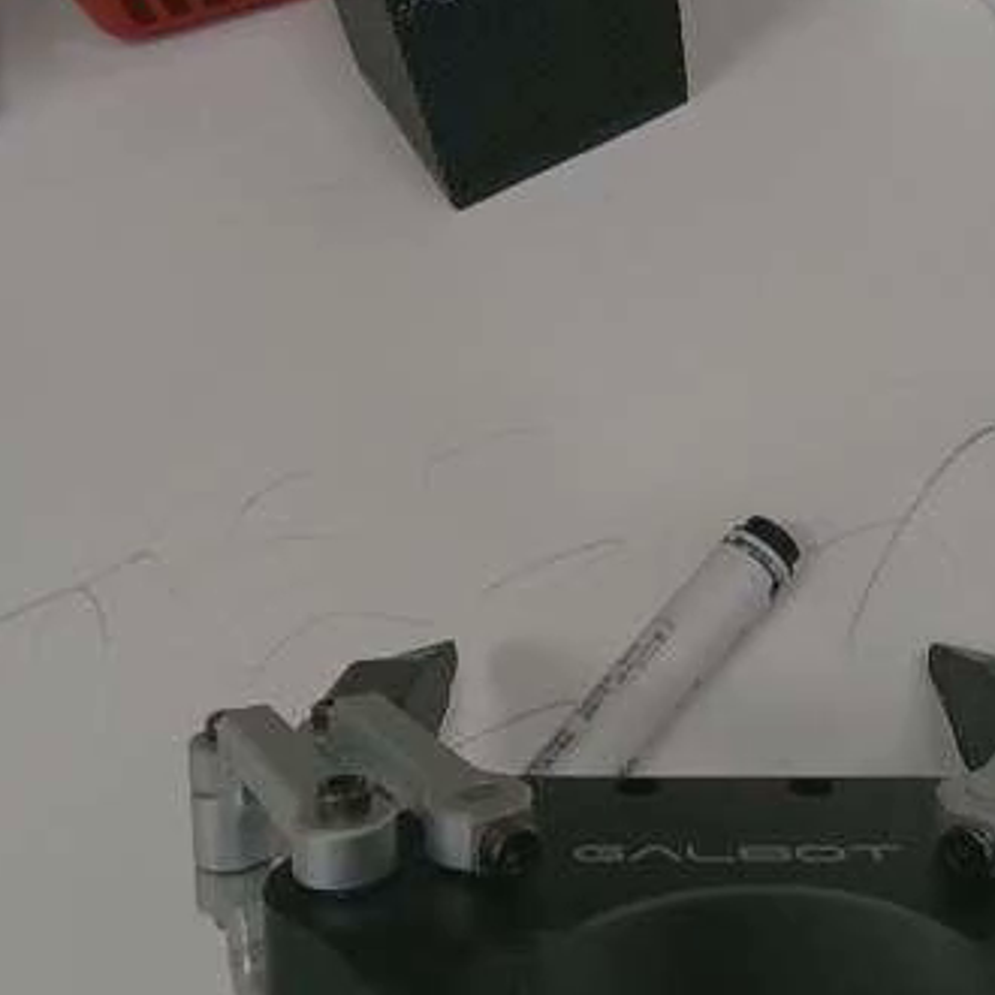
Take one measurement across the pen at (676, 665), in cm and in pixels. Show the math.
Physical size ~ 1.5 cm
Opposite edges: (640, 635), (702, 687)
Size in the image = sqrt((702 - 640)**2 + (687 - 635)**2) = 81 px
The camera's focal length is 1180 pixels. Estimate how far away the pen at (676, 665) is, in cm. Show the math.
Depth = focal length * physical size / size in the image = 1180 * 1.5 / 81 = 21.9 cm
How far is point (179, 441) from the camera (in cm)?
27.0
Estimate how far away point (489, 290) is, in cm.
28.6
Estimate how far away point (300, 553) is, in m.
0.249
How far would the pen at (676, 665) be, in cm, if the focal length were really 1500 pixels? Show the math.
Depth = focal length * physical size / size in the image = 1500 * 1.5 / 81 = 27.8 cm
